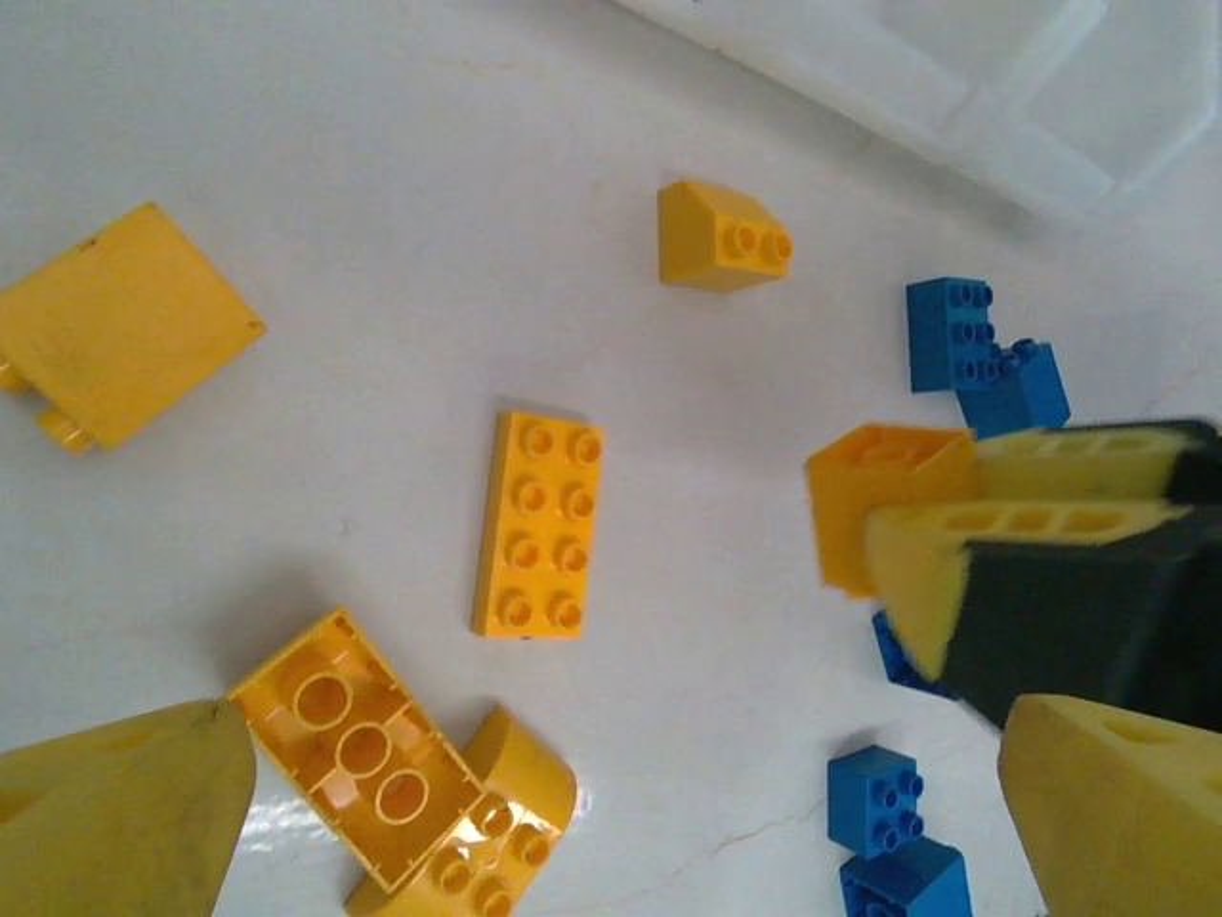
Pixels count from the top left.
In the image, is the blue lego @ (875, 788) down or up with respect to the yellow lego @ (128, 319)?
Down.
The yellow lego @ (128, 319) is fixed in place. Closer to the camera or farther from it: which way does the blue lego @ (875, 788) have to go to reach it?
Closer.
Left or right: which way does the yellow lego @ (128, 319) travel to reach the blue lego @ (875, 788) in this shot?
Right.
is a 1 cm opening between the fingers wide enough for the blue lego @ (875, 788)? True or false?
False.
